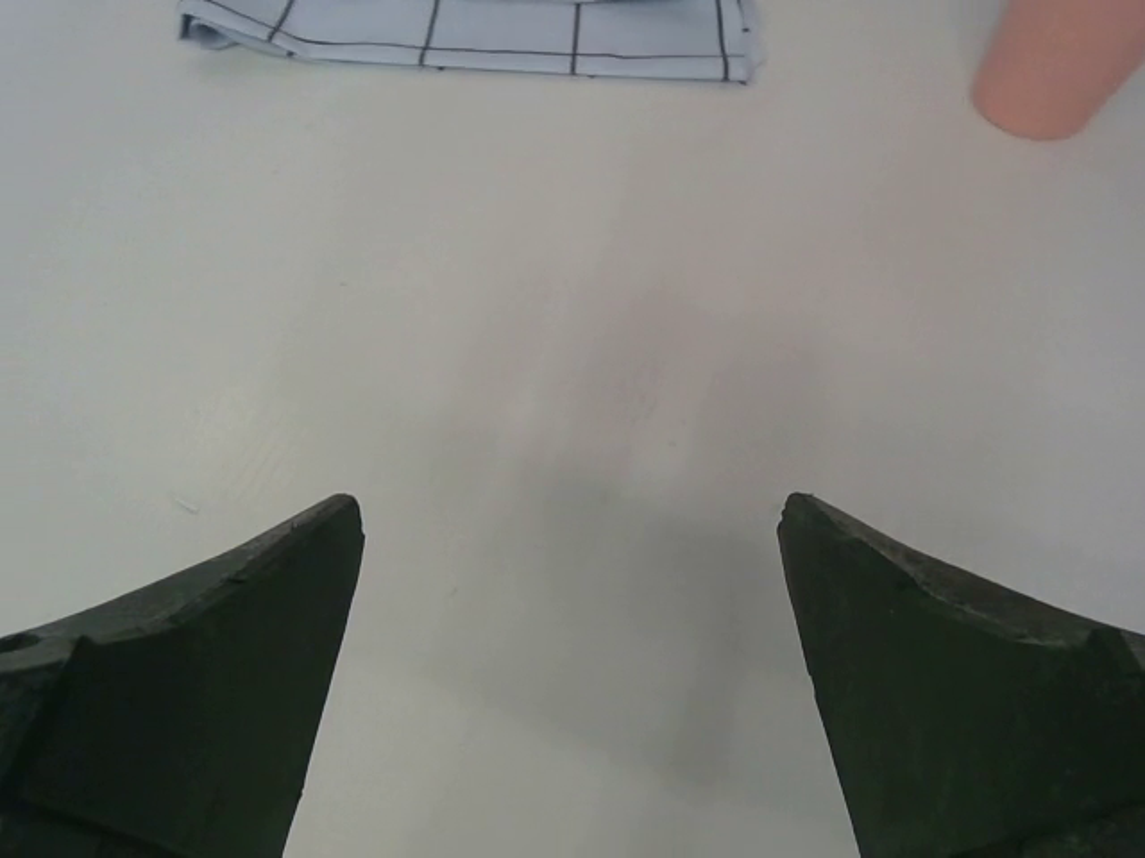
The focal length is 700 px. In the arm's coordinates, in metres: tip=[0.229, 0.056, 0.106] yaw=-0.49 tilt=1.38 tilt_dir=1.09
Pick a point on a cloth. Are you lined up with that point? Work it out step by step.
Cloth: at (677, 40)
Where the gripper would land if lowered vertically: (575, 617)
Error right in the image ≈ 0.058 m
Error up in the image ≈ 0.322 m
Image right, in the arm's axes = (cos(yaw), sin(yaw)) = (cos(-0.49), sin(-0.49)) = (0.882, -0.471)
Image up, in the arm's axes = (-sin(yaw), cos(yaw)) = (0.471, 0.882)
Move = error right × image right + error up × image up = 0.058 × (0.882, -0.471) + 0.322 × (0.471, 0.882) = (0.203, 0.257) m
New position = tip + move = (0.229, 0.056) + (0.203, 0.257) = (0.432, 0.313) m
Distance to move = √(0.203² + 0.257²) = 0.328 m
Lined up (within 0.02 m)? 0.328 ≥ 0.02, so no
